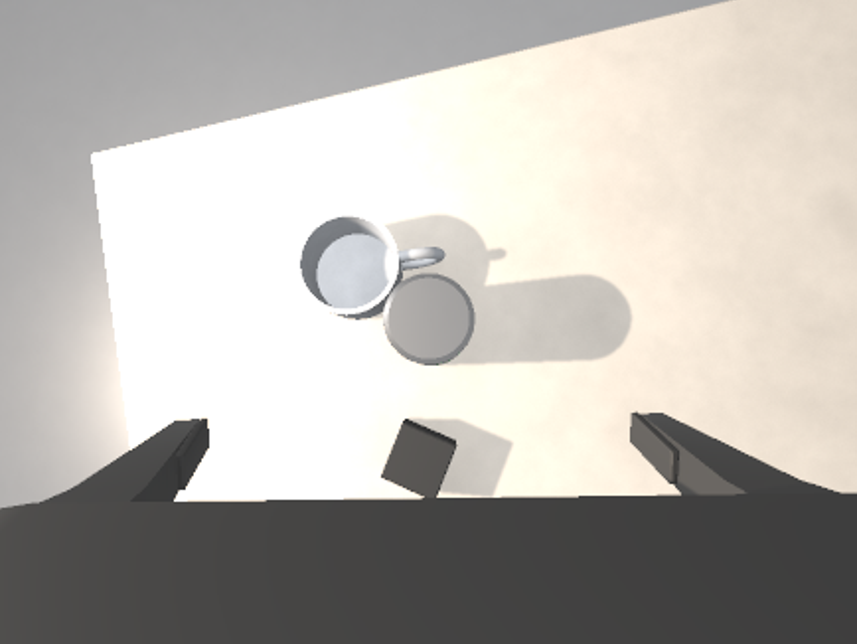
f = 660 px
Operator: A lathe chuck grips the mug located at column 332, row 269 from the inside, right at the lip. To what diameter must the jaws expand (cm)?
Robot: 8
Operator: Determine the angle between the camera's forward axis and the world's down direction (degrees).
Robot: 4
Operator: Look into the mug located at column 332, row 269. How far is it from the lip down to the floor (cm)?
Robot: 7
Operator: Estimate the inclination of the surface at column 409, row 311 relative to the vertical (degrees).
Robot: 90
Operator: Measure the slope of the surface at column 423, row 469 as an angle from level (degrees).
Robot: 0
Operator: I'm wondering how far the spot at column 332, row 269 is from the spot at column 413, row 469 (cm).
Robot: 19
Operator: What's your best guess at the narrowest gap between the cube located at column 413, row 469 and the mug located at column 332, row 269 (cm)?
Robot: 9
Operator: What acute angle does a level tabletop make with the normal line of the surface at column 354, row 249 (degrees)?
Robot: 90
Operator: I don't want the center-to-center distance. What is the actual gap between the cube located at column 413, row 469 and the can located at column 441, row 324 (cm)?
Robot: 5
